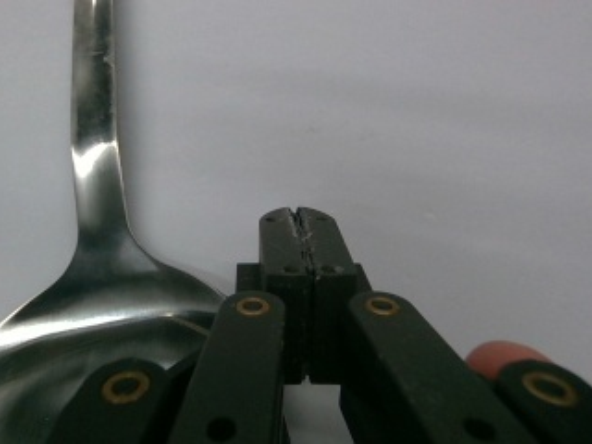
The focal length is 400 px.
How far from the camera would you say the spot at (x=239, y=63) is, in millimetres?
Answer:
161 mm
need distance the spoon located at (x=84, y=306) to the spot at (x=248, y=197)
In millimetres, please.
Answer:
63 mm
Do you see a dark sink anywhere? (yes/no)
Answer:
no
